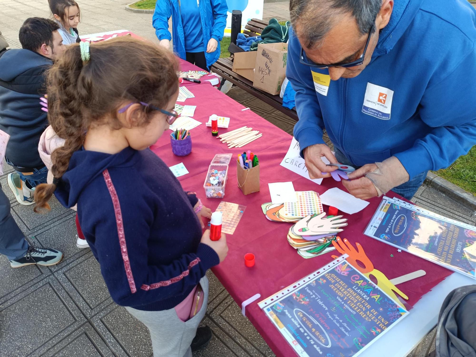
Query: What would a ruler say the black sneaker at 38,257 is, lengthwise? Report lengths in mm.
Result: 219 millimeters.
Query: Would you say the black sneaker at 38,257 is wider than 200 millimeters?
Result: No.
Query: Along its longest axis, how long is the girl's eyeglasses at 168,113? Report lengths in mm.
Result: 112 millimeters.
